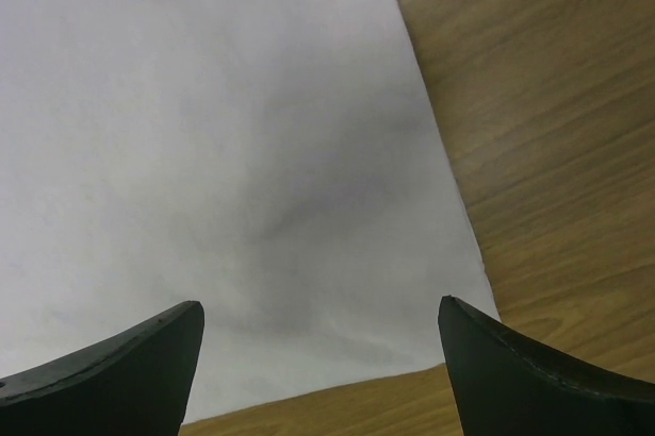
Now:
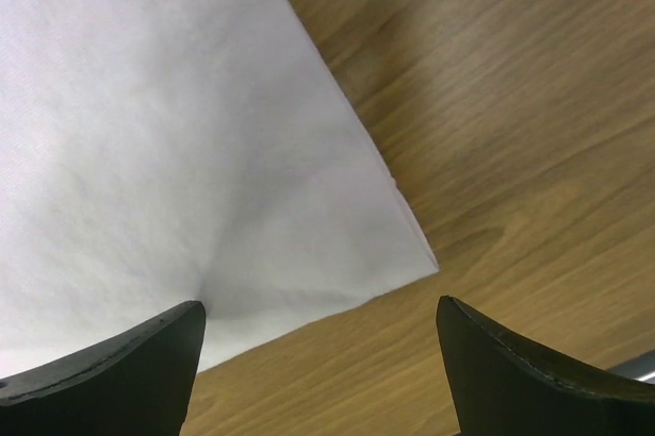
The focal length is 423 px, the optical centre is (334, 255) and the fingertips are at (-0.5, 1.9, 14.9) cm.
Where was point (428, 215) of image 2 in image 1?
[503, 298]
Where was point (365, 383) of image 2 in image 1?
out of view
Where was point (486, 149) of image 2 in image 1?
[559, 254]
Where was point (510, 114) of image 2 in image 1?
[582, 231]
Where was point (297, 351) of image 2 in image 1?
[364, 396]
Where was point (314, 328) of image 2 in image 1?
[386, 379]
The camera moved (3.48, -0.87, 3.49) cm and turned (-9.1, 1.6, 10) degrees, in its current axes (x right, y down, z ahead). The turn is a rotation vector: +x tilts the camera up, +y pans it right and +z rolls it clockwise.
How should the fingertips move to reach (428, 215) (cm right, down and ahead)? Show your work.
In image 1: (503, 298)
Lens distortion: small
With the camera's turn undone = (503, 298) rotated by (9.1, -1.6, -10) degrees = (489, 202)
Disparity in x = 489 - 428 = 61 px
Pixels from centre = 489 - 334 = 155 px
Depth = (focal length * move right - pixels from centre * move ahead) / disparity = (423 * 3.48 - 155 * 3.49) / 61 = (1472.04 - 540.95) / 61 = 931.09 / 61 = 15.3 cm
Right of the camera = (x - centre x) * depth / focal length = (428 - 334) * 15.3 / 423 = 3.4 cm
Down from the camera = (y - centre y) * depth / focal length = (215 - 255) * 15.3 / 423 = -1.4 cm
From the fingertips = (right, down, depth) - fingertips = (3.4, -1.4, 15.3) - (-0.5, 1.9, 14.9) = (3.9, -3.3, 0.4) cm
Between the fingers? no
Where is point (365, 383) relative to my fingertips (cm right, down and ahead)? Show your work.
In image 1: out of view, so can't triangulate
Depth by eye: about 20.5 cm
Right of the camera = (x - centre x) * depth / focal length = (365 - 334) * 20.5 / 423 = 1.5 cm
Down from the camera = (y - centre y) * depth / focal length = (383 - 255) * 20.5 / 423 = 6.2 cm
From the fingertips = (right, down, depth) - fingertips = (1.5, 6.2, 20.5) - (-0.5, 1.9, 14.9) = (2.0, 4.3, 5.6) cm
Between the fingers? no
